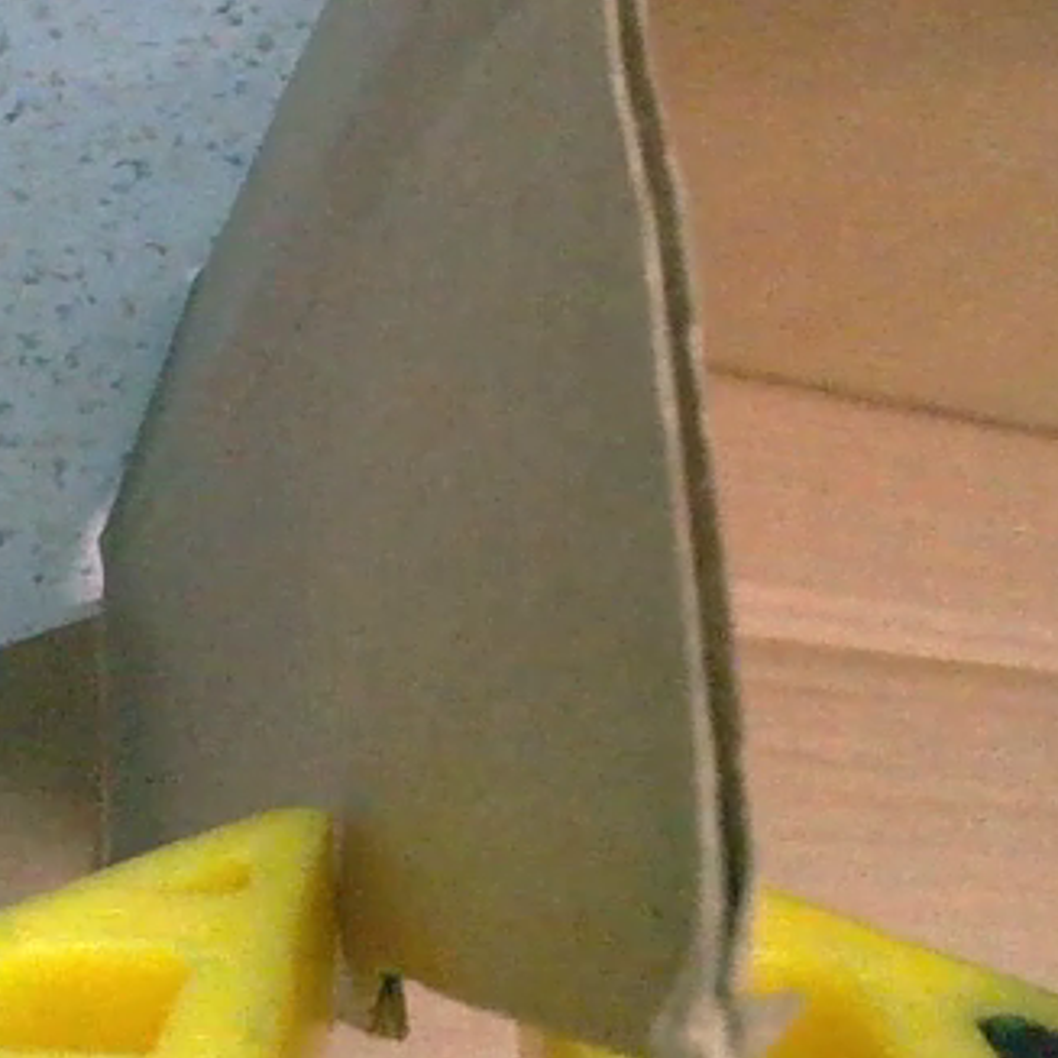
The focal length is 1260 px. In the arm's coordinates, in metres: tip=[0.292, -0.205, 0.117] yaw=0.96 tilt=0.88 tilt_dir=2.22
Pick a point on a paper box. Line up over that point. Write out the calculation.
Paper box: pixel (438, 461)
Where the gripper would land: (421, 884)
Gap right in the picture ≈ -0.007 m
Gap up in the picture ≈ 0.026 m
Picture right, in the arm's axes = (cos(yaw), sin(yaw)) = (cos(0.96), sin(0.96)) = (0.574, 0.819)
Picture up, in the arm's axes = (-sin(yaw), cos(yaw)) = (-0.819, 0.574)
Move = gap right * picture right + gap up * picture up = -0.007 * (0.574, 0.819) + 0.026 * (-0.819, 0.574) = (-0.025, 0.009) m
Target = tip + move = (0.292, -0.205) + (-0.025, 0.009) = (0.267, -0.196) m
Distance to move = sqrt((-0.025)^2 + 0.009^2) = 0.027 m
Lined up before the move (within 0.02 m)? 0.027 >= 0.02, so no
